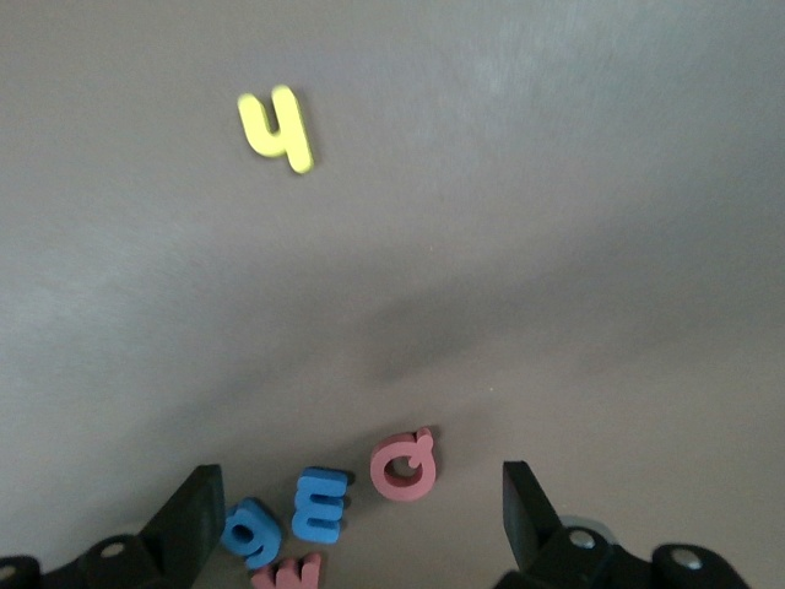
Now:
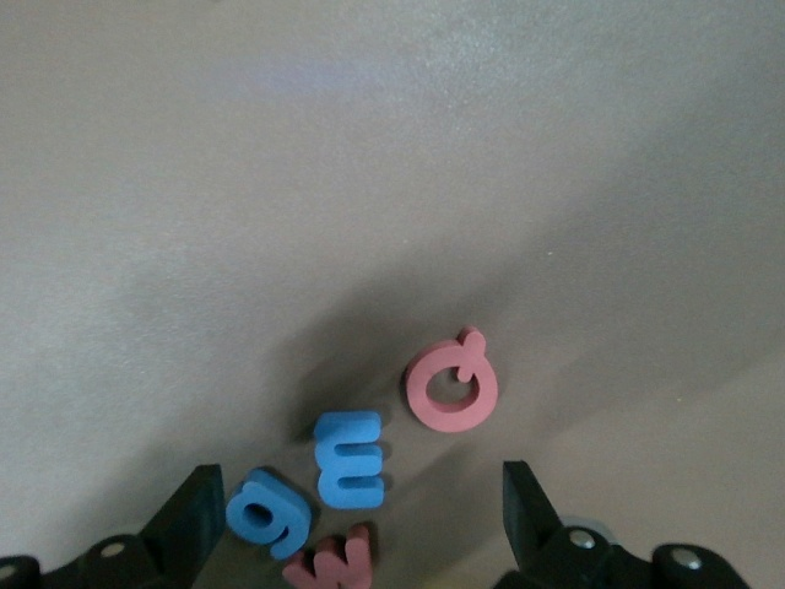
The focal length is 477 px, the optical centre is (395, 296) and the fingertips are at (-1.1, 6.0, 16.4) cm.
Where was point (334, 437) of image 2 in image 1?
[312, 488]
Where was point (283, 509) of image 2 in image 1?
[262, 532]
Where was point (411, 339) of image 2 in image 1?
[381, 428]
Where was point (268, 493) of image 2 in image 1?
[253, 519]
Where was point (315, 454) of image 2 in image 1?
[295, 498]
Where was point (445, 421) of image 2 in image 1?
[394, 492]
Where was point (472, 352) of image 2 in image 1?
[422, 448]
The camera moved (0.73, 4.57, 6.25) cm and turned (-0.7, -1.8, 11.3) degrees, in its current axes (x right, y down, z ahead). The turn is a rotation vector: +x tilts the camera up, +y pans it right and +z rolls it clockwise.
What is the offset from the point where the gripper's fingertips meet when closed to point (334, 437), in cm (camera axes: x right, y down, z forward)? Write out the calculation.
Same point in image 1: (312, 488)
Lens distortion: small
Without the rotation = (312, 488) rotated by (0.7, 1.8, -11.3) degrees = (366, 492)
Shift in y = 492 − 437 = 55 px
Pixels from centre = 492 − 296 = 196 px
Depth = (focal length × move down − pixels from centre × move ahead) / shift = (477 × 4.57 − 196 × 6.25) / 55 = (2179.89 − 1225) / 55 = 954.89 / 55 = 17.4 cm
Right of the camera = (x − centre x) × depth / focal length = (334 − 395) × 17.4 / 477 = -2.2 cm
Down from the camera = (y − centre y) × depth / focal length = (437 − 296) × 17.4 / 477 = 5.1 cm
From the fingertips = (right, down, depth) − fingertips = (-2.2, 5.1, 17.4) − (-1.1, 6.0, 16.4) = (-1.1, -0.9, 1.0) cm
Between the fingers? maybe
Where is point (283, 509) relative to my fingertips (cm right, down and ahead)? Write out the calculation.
Same point in image 1: (262, 532)
Lens distortion: small
Without the rotation = (262, 532) rotated by (0.7, 1.8, -11.3) degrees = (326, 543)
Shift in x = 326 − 283 = 43 px
Pixels from centre = 326 − 395 = -69 px
Depth = (focal length × move right − pixels from centre × move ahead) / shift = (477 × 0.73 − (-69) × 6.25) / 43 = (348.21 − (-431.25)) / 43 = 779.46 / 43 = 18.1 cm
Right of the camera = (x − centre x) × depth / focal length = (283 − 395) × 18.1 / 477 = -4.2 cm
Down from the camera = (y − centre y) × depth / focal length = (509 − 296) × 18.1 / 477 = 8.1 cm
From the fingertips = (right, down, depth) − fingertips = (-4.2, 8.1, 18.1) − (-1.1, 6.0, 16.4) = (-3.1, 2.1, 1.7) cm
Between the fingers? no
